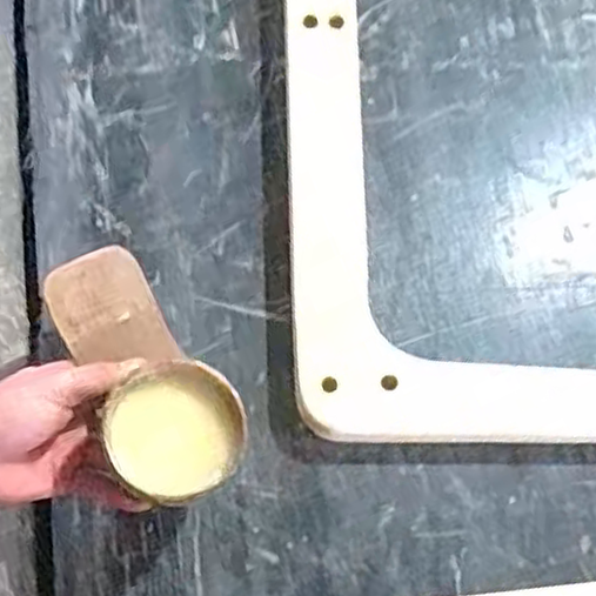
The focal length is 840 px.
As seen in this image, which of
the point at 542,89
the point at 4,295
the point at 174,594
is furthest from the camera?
the point at 542,89

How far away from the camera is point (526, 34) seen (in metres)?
0.689

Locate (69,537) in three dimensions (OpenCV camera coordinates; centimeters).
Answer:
(-14.8, 15.6, 52.3)

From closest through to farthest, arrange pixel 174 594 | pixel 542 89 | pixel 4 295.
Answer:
pixel 174 594, pixel 4 295, pixel 542 89

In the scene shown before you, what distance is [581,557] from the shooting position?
549 millimetres

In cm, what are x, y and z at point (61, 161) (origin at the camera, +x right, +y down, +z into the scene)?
(-17.1, -9.5, 62.1)

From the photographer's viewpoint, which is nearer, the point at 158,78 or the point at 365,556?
the point at 365,556

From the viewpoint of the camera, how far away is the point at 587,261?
2.061 feet

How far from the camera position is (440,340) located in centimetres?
59.9

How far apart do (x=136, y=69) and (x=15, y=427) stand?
1.029ft

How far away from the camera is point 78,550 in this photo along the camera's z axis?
20.60 inches

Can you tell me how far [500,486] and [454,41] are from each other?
0.343m

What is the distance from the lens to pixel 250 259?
23.98 inches

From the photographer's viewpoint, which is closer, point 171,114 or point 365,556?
point 365,556

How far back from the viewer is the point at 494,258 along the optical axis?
0.626 m

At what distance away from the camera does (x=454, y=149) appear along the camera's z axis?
2.143ft

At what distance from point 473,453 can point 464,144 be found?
0.771 feet

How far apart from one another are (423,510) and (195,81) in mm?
357

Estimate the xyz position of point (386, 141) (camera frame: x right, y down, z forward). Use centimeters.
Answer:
(6.5, -11.2, 64.6)

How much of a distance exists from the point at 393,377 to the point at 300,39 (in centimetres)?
26.1

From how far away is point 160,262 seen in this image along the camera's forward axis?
0.602m

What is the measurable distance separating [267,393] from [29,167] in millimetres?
238

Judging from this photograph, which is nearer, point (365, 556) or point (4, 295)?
point (365, 556)
